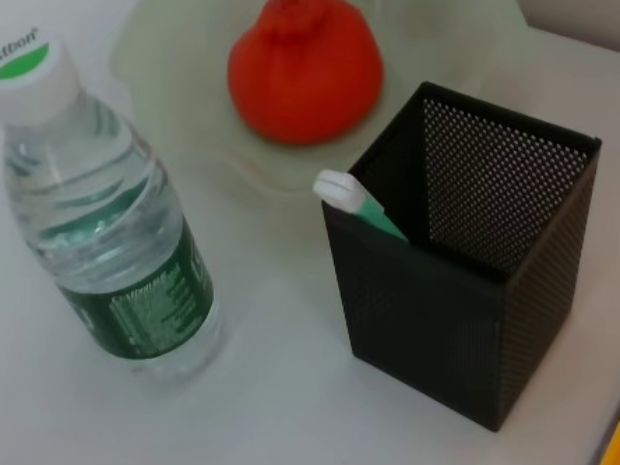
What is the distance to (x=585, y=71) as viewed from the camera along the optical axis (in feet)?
1.54

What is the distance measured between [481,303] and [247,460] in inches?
5.30

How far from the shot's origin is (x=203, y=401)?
0.38 metres

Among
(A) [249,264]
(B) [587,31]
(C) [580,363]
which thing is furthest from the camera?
(B) [587,31]

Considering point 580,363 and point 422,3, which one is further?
point 422,3

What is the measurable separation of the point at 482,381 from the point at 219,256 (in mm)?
158

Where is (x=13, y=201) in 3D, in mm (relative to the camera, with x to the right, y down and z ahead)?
(-107, -11, 303)

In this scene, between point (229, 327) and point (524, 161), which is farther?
point (229, 327)

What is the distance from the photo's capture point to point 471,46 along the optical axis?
0.45 m

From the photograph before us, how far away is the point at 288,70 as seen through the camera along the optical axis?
0.43m

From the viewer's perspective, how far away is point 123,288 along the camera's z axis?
0.33 metres

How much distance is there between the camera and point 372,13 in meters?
0.51

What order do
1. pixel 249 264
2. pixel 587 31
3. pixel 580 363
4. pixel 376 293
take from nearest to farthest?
1. pixel 376 293
2. pixel 580 363
3. pixel 249 264
4. pixel 587 31

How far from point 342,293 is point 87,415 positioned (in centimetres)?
13.6

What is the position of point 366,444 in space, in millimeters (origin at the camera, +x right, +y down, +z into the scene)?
(23, 89, 358)

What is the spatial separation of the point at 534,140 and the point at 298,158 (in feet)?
0.56

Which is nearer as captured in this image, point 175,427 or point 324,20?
point 175,427

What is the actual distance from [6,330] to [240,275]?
121 mm

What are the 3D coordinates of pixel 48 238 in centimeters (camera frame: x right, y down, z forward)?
(-9.5, 0.2, 30.4)

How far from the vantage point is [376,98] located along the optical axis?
0.46 metres

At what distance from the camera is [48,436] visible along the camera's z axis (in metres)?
0.38

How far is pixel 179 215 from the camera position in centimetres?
33.6

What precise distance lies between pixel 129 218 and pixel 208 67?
20.2 centimetres
